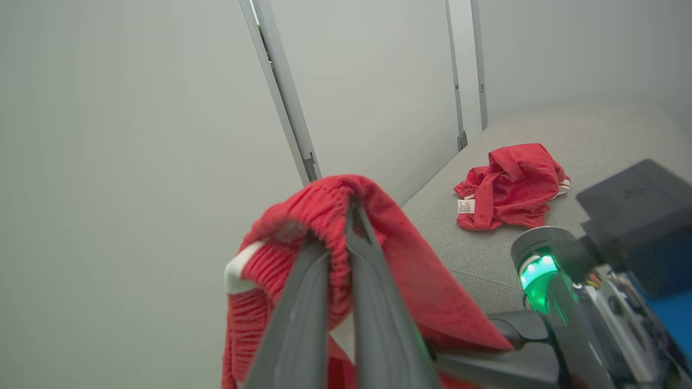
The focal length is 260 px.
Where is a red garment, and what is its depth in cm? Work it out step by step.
Pixel: (512, 185)
Endpoints: (509, 146), (513, 224)
Size in pixels = √((513 − 509)² + (224 − 146)²) = 78 px
Physical size ≈ 13.3 cm
Distance from the camera = focal length × physical size / size in pixels = 260 × 13.3 / 78 = 44.3 cm
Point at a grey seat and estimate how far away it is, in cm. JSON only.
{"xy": [599, 138], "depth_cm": 66.1}
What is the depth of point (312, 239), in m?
0.080
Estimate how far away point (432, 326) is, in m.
0.109
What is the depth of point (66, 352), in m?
0.398
